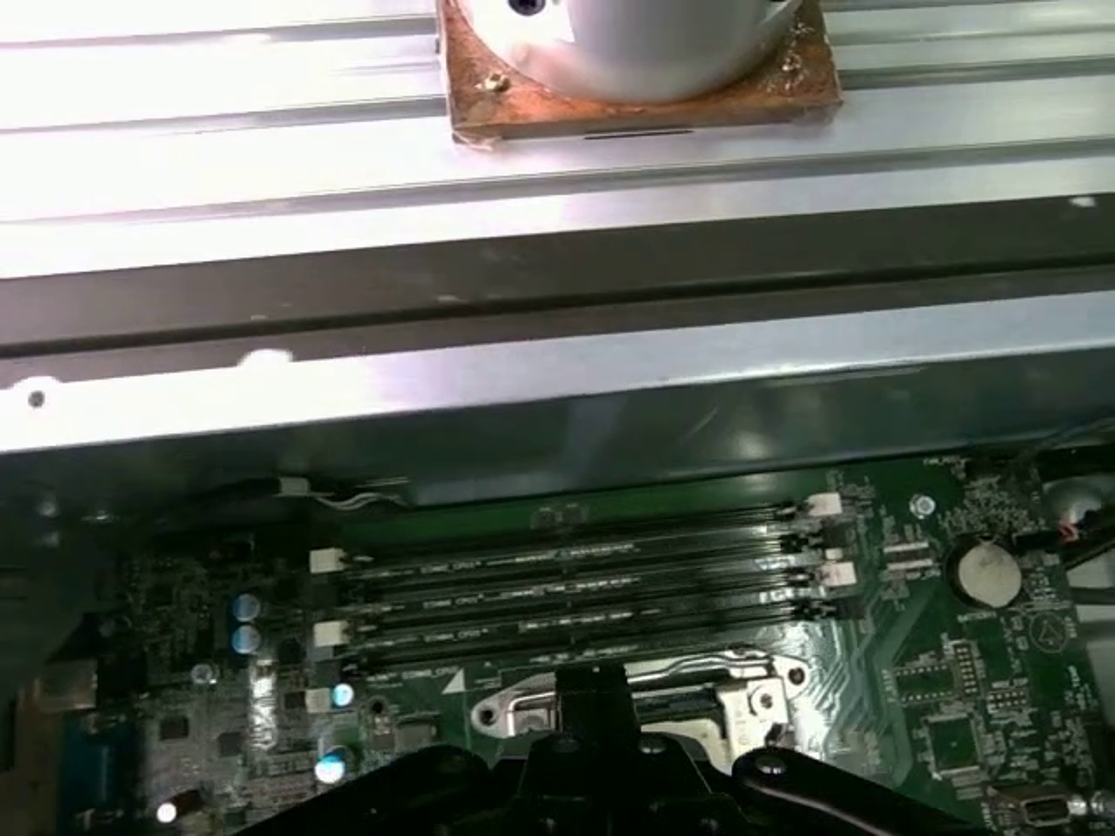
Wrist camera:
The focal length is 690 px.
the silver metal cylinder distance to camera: 0.248 m.
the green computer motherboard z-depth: 0.203 m.
